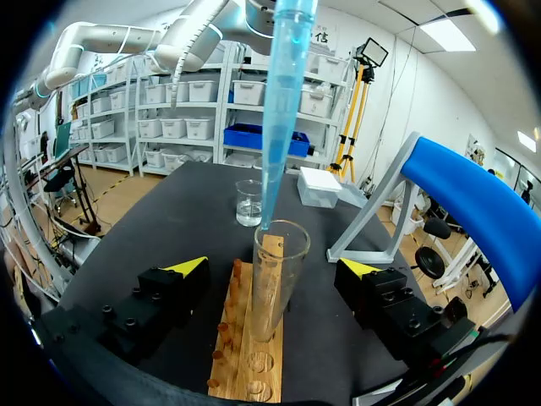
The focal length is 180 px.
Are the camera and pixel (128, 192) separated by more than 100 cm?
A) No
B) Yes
B
